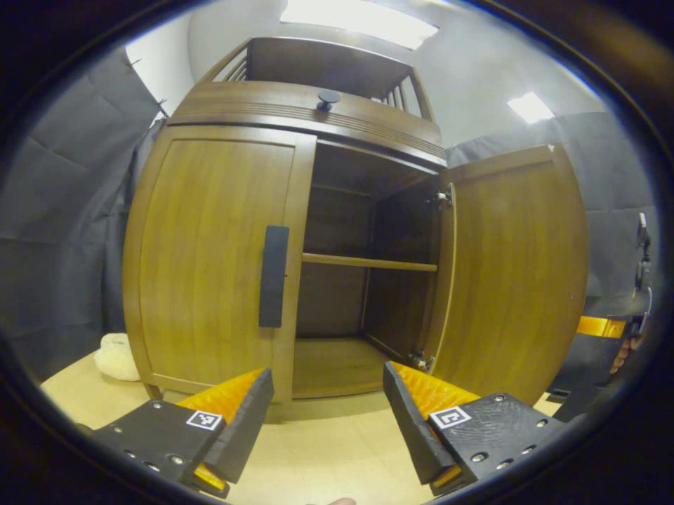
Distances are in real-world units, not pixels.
Point x=163, y=158 and point x=173, y=180 sit about 27 mm from each other.
The distance separating point x=131, y=256 and point x=152, y=194 is roughly 55 mm.
Going straight from point x=267, y=135 to point x=367, y=128 covers 91 mm.
